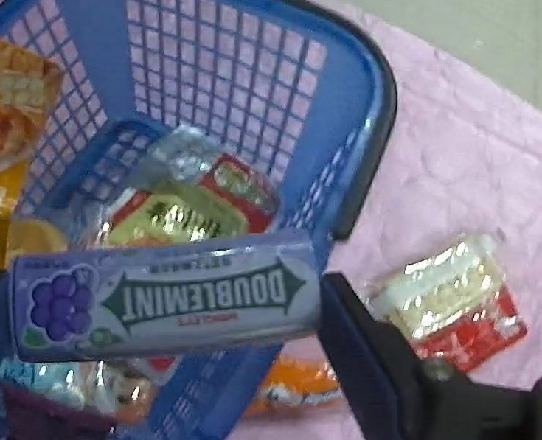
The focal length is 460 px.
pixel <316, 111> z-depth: 21.6 centimeters
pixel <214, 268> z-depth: 10.8 centimeters
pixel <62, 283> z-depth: 9.9 centimeters
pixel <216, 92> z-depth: 23.7 centimeters
